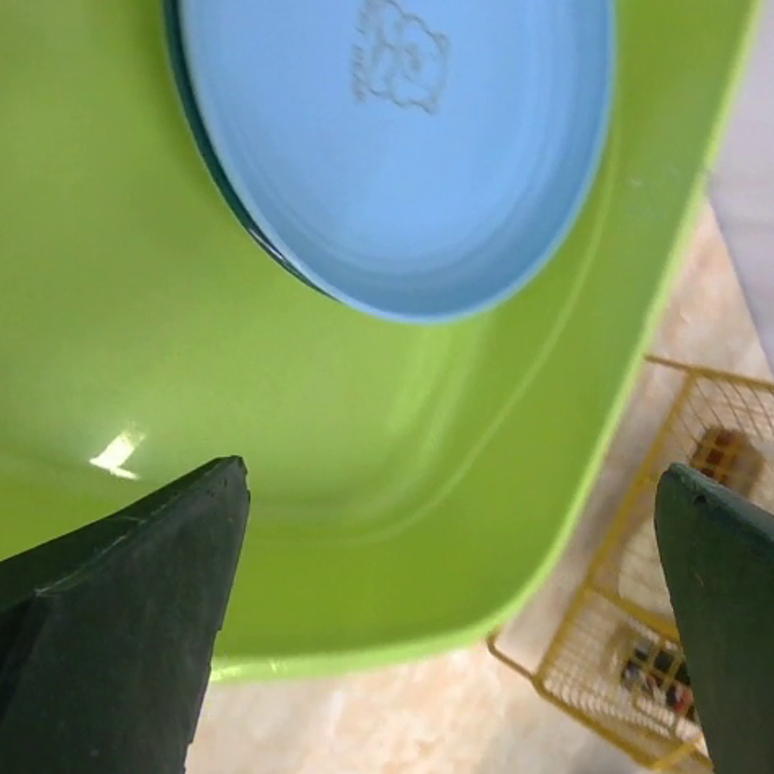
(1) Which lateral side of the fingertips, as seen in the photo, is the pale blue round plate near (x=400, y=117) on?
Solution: left
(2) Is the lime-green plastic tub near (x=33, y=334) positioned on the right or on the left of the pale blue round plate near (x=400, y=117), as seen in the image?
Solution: left
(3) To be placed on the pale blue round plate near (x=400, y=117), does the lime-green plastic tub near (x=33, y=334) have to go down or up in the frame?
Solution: up
